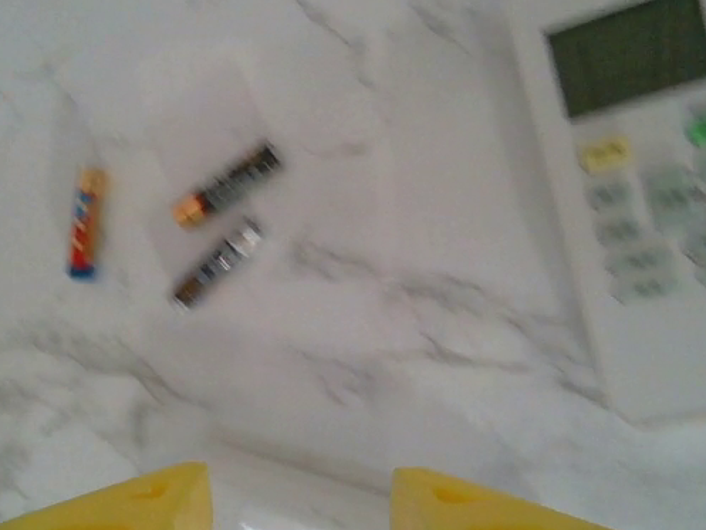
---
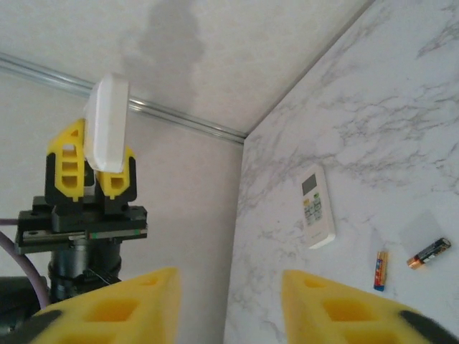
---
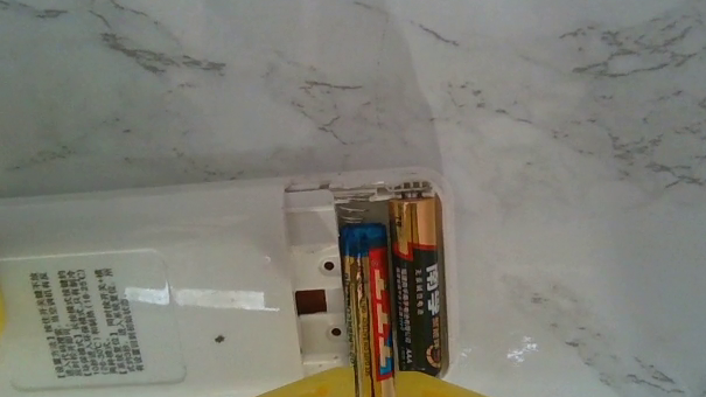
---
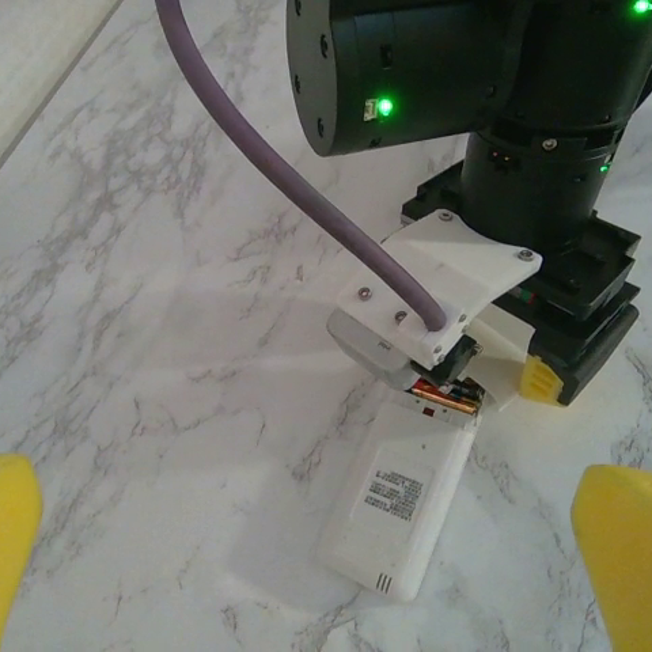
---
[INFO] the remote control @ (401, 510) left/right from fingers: Right: 5 cm.
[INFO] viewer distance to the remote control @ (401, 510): 27 cm.
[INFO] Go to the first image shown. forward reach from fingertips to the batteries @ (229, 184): 12 cm.
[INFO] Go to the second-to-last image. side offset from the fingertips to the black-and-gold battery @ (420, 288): Right: 1 cm.
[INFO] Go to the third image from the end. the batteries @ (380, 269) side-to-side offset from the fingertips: Right: 17 cm.
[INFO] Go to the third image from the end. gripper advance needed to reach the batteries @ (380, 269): 17 cm.
